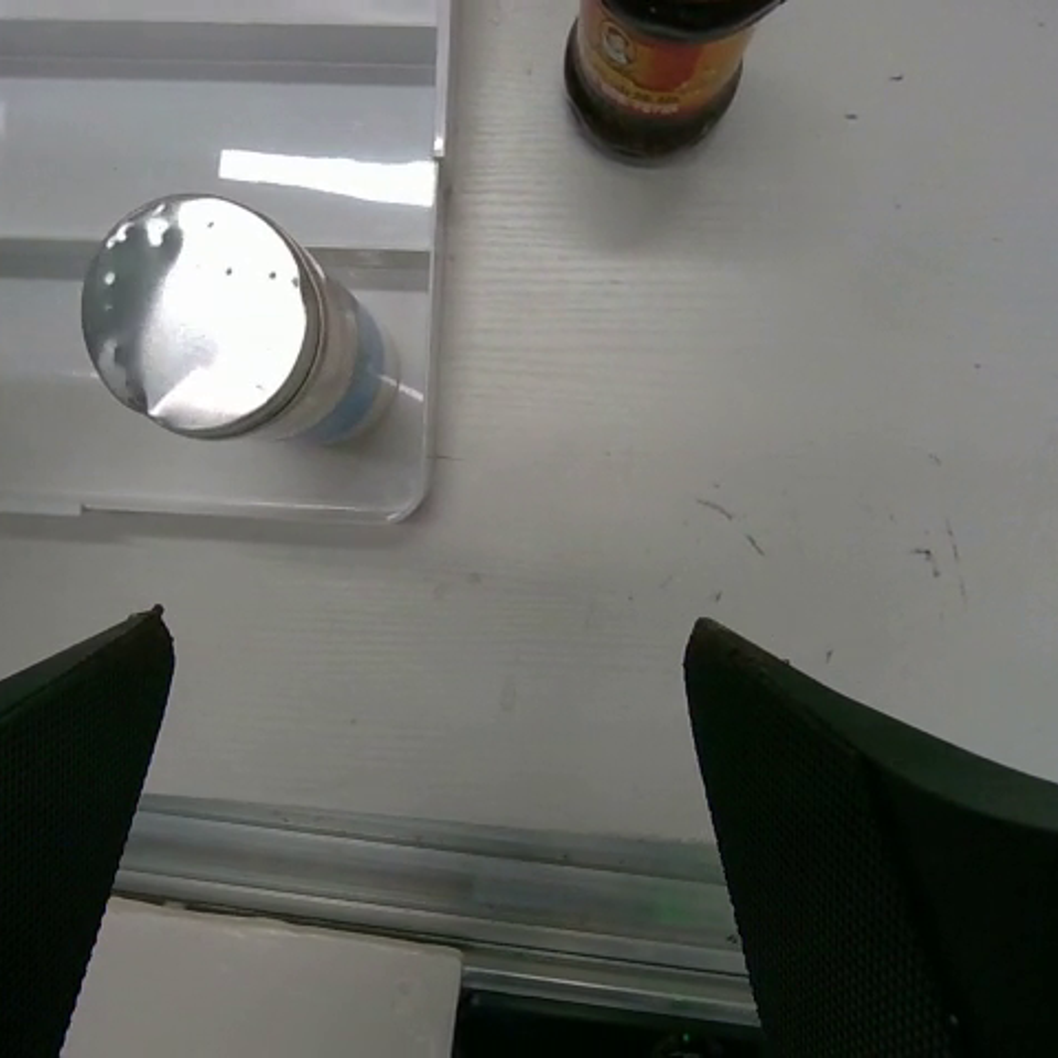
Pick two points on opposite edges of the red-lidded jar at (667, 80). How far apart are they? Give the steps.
Actual span ≈ 6.2 cm
Edges: (567, 80), (739, 80)
Span in pixels = 739 - 567 = 172 px
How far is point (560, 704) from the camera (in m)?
0.36
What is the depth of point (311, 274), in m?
0.22
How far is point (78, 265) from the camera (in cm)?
35.9
